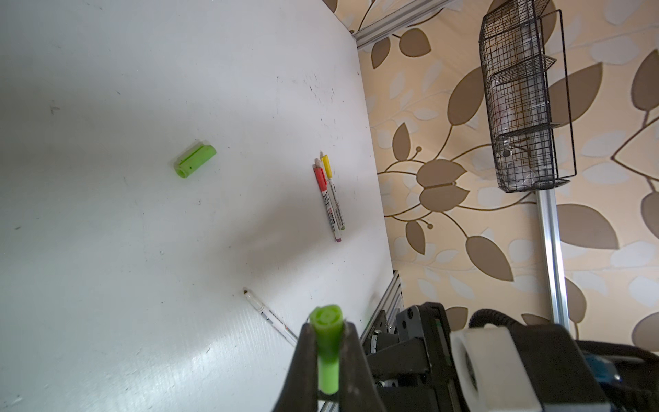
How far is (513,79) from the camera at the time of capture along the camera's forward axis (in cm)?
53.1

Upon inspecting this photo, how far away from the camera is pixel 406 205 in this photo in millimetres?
737

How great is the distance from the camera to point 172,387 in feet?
0.604

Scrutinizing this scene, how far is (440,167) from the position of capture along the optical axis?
67.6 cm

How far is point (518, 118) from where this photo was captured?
0.535 meters

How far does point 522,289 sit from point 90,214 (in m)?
0.853

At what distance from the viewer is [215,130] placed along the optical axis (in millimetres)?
244

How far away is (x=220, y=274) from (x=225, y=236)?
0.036 m

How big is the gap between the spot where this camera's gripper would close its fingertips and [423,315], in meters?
0.124

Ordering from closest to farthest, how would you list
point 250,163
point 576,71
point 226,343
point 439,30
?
point 226,343, point 250,163, point 576,71, point 439,30

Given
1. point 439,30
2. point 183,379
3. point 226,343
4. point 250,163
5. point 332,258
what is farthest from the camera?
point 439,30

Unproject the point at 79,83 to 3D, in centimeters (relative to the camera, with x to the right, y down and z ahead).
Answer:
(-17.3, -7.9, 15.9)

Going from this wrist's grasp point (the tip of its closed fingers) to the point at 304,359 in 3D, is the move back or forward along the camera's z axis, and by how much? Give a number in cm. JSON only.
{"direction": "back", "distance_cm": 2.2}

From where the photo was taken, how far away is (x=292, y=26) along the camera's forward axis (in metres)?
0.398

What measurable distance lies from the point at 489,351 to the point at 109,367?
232 mm

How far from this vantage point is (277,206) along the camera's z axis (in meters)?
0.314

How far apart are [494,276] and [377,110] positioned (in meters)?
0.574

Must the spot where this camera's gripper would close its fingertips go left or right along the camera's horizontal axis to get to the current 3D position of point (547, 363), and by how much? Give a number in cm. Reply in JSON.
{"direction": "right", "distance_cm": 9.6}

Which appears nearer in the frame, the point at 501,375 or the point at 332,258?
the point at 501,375

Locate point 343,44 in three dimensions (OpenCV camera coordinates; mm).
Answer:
(37, -384, 587)

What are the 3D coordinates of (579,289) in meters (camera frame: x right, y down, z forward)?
(0.613, 0.194, 0.559)

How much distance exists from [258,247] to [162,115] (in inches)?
6.12

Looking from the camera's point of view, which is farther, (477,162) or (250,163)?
(477,162)

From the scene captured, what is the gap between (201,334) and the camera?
0.684 feet

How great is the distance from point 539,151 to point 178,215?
27.44 inches

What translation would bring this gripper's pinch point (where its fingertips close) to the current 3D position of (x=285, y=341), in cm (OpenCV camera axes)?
(-5.5, 11.4, 20.0)

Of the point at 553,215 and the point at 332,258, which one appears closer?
the point at 332,258
